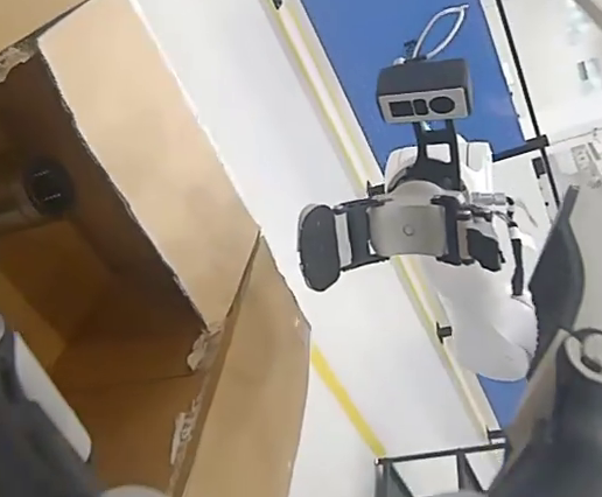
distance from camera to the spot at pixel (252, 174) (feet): 7.7
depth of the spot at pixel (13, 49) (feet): 0.9
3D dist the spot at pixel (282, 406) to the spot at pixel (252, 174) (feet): 6.4
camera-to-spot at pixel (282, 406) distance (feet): 1.5
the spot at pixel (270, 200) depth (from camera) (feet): 8.0
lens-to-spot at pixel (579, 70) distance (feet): 20.4
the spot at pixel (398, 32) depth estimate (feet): 9.6
